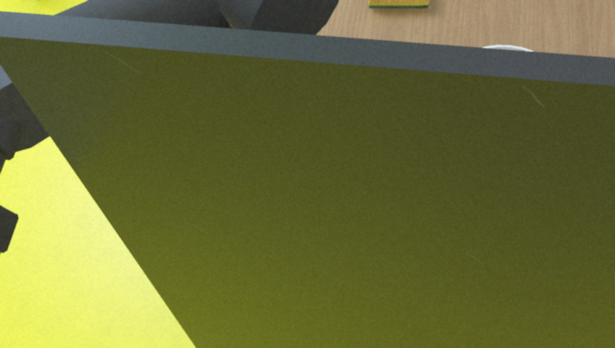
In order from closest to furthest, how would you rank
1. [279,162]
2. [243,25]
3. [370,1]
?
1. [279,162]
2. [243,25]
3. [370,1]

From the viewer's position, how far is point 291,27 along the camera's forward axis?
64.9 cm

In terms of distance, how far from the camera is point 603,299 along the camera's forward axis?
0.711m

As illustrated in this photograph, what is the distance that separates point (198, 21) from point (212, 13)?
0.015 metres

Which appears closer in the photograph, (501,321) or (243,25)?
(243,25)

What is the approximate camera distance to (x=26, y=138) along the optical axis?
760mm

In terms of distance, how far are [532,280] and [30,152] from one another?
5.125ft

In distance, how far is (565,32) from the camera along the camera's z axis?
3.794ft

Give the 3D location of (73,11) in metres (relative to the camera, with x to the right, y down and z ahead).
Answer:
(-0.216, -0.151, 0.691)

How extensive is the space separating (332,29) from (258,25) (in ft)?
1.916

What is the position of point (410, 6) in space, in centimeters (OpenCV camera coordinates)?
(16.4, -26.7, 119.2)

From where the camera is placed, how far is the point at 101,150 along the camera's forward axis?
0.584 meters

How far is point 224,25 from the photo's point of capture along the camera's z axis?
2.145 feet

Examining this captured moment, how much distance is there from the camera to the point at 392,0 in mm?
1180

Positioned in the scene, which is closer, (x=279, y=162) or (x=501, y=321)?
(x=279, y=162)

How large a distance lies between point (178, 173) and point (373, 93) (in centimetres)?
20.6

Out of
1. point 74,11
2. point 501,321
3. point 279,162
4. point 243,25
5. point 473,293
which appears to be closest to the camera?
point 279,162

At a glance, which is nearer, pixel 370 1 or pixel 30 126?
pixel 30 126

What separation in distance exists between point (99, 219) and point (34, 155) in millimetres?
272

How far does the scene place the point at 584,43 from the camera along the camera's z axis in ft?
3.753

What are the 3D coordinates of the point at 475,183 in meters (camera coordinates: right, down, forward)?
(0.123, 0.007, 0.546)

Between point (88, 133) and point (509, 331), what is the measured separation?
0.520 meters

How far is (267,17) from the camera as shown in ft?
2.019
